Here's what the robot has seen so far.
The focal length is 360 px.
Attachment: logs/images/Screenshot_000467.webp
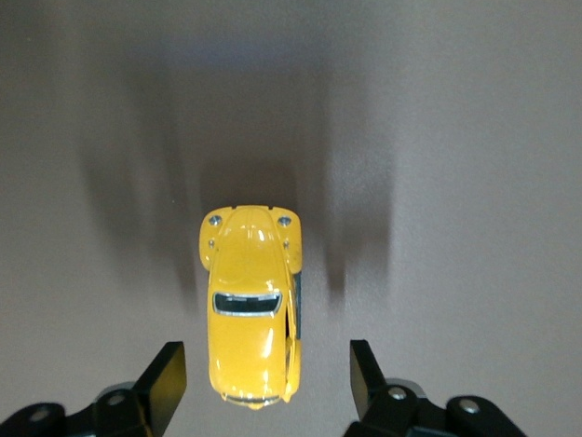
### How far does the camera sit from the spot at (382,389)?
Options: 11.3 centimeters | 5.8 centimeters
11.3 centimeters

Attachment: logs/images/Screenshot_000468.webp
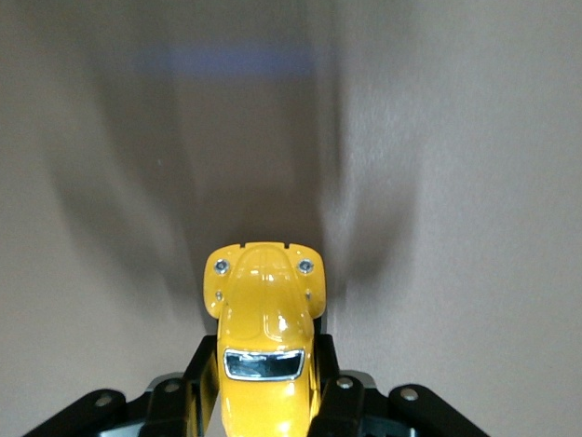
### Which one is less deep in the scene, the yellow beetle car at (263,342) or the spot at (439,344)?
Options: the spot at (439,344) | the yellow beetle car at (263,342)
the yellow beetle car at (263,342)

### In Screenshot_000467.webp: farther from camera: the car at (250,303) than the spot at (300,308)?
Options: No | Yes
No

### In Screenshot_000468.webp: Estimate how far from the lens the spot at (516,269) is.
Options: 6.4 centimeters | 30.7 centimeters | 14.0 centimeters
14.0 centimeters

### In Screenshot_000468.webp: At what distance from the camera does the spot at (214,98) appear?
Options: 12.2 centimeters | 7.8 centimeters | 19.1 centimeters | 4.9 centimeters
12.2 centimeters

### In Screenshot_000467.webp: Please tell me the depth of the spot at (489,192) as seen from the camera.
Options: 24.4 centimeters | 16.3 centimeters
16.3 centimeters

